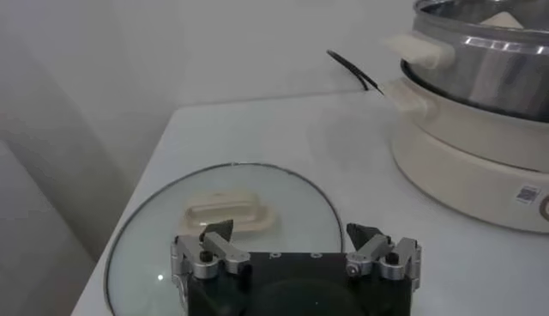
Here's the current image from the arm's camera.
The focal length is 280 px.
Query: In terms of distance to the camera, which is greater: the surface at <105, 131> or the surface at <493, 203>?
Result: The surface at <105, 131>
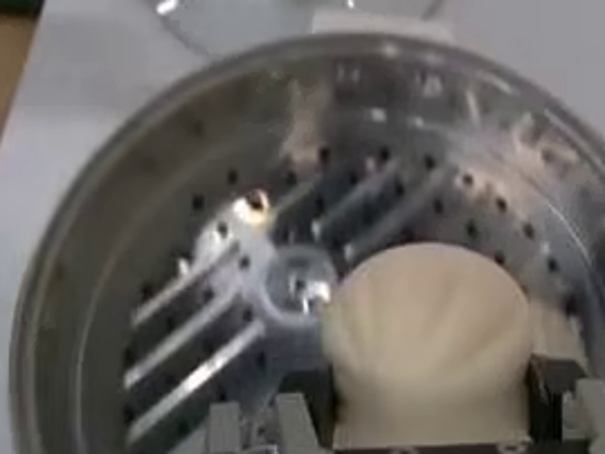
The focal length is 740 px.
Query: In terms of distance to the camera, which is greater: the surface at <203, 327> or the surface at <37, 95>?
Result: The surface at <37, 95>
